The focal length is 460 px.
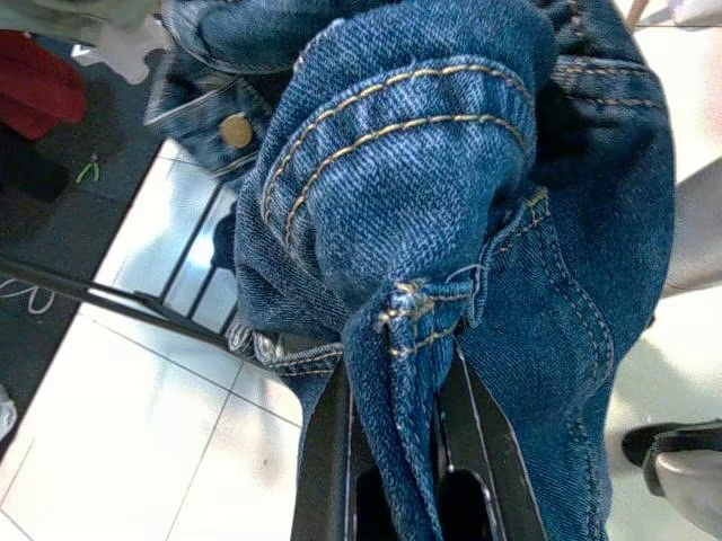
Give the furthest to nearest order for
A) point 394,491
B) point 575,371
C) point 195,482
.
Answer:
point 195,482 > point 575,371 > point 394,491

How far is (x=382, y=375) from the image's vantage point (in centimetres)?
6.7

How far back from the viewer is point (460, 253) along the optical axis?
0.072 metres

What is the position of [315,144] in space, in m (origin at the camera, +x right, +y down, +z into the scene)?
(-0.008, -0.021, 0.079)

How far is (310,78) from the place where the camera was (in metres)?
0.081

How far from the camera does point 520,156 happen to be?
84mm

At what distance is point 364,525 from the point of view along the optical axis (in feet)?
0.206

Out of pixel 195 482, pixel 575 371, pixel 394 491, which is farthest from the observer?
pixel 195 482

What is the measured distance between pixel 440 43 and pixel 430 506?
72 millimetres

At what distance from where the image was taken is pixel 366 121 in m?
0.075

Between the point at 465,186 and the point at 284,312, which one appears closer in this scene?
the point at 465,186

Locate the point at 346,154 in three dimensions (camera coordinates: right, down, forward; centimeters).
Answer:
(-0.3, -1.9, 7.6)

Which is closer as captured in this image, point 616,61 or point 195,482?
point 616,61

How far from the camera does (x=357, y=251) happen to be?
0.075m

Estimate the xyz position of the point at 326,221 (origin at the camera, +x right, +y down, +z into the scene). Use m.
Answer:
(-0.006, -0.008, 0.078)

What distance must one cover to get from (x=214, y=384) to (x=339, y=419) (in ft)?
3.215

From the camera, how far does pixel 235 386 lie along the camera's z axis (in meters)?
0.964

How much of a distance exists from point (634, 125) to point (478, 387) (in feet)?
0.315

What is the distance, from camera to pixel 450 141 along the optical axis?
0.073m

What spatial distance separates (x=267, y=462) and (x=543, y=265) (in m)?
0.902

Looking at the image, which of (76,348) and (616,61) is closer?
(616,61)

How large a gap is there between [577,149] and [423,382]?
0.330 ft
